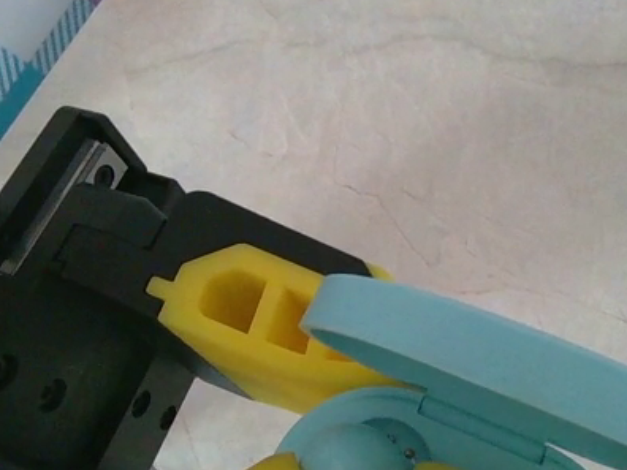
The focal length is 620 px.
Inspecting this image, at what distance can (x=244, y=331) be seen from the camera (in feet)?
0.388

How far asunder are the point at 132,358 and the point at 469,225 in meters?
0.267

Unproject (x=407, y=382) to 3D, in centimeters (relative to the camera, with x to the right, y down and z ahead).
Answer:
(1.6, 2.5, 10.3)

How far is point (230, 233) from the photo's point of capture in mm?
113

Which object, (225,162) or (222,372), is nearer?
(222,372)

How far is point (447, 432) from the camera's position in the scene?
0.321 ft

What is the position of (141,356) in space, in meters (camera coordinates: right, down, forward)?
(-0.039, 0.028, 0.143)

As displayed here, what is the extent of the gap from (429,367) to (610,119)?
330 millimetres

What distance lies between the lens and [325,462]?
0.082 meters

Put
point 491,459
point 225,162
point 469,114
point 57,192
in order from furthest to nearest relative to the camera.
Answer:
point 225,162
point 469,114
point 57,192
point 491,459

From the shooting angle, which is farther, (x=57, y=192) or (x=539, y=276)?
(x=539, y=276)

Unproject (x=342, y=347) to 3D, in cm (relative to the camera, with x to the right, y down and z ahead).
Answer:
(0.4, 1.6, 8.8)

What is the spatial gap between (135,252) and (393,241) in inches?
11.40

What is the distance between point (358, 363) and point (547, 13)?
0.360 metres

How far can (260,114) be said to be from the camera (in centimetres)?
47.0

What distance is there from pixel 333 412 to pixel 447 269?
0.903ft

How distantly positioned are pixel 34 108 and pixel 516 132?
0.446 meters

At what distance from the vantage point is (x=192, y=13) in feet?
1.762

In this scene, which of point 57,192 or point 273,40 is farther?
point 273,40

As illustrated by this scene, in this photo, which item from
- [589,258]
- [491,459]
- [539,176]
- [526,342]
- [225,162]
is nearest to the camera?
[526,342]

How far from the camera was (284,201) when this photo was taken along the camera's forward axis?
43.6 centimetres

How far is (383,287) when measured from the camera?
0.254ft

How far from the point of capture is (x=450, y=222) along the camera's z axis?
0.376 metres
